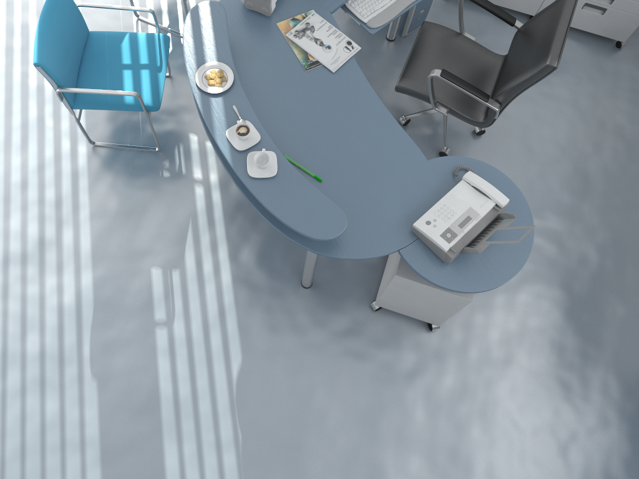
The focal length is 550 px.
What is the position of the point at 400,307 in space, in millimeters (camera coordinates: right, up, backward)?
(409, -340, -2780)

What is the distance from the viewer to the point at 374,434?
2729mm

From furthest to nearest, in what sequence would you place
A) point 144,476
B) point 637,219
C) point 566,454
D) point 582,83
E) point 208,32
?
1. point 582,83
2. point 637,219
3. point 566,454
4. point 144,476
5. point 208,32

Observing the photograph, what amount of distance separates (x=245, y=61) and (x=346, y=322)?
1395 millimetres

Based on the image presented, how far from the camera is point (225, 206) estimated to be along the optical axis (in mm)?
3095

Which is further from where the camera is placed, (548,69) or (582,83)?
(582,83)

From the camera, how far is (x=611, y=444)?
9.19 ft

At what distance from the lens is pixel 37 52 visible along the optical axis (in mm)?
2530

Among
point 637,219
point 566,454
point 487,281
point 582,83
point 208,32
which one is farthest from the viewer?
point 582,83

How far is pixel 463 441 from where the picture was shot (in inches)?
108

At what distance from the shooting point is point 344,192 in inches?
92.1

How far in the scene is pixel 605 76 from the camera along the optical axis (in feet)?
11.9

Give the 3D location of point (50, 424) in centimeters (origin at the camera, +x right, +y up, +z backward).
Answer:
(-128, -88, -263)

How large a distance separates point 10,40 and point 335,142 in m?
2.30

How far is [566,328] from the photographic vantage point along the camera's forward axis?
300 cm

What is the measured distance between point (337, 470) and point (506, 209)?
4.78 feet

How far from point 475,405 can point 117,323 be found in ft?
6.13

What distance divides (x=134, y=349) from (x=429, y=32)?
2.32 meters

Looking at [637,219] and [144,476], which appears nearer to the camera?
[144,476]

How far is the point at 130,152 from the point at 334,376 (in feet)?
5.57

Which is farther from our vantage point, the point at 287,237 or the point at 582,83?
the point at 582,83

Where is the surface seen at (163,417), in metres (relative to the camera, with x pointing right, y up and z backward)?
(-0.75, -0.86, -2.68)

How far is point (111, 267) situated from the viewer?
2922mm
